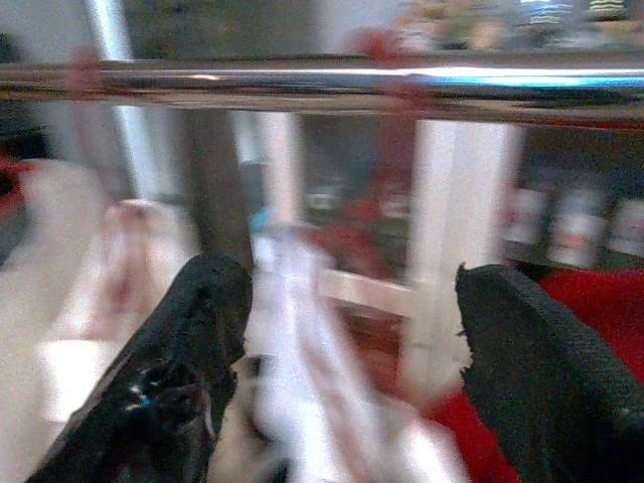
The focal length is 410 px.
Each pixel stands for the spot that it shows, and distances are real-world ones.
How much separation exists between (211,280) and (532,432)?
65mm

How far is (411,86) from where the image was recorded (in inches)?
6.10

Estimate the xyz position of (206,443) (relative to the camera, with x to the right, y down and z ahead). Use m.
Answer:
(-0.019, 0.035, 0.068)

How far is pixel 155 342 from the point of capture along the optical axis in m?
0.06

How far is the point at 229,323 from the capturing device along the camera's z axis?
8.3 centimetres

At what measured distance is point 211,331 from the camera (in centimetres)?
7.5

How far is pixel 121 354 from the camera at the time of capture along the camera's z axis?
63 mm

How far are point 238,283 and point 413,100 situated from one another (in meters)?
0.11

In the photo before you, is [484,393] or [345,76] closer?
[484,393]

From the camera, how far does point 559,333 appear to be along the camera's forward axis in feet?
0.22

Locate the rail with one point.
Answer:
(333, 83)

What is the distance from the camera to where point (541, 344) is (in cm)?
7.0

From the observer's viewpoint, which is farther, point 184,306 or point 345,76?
point 345,76

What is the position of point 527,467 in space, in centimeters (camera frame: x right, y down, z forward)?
(3.8, 4.2, 7.4)

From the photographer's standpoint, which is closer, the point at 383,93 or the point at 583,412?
the point at 583,412

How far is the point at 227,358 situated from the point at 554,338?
0.06 m

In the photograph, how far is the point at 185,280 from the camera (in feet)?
0.26
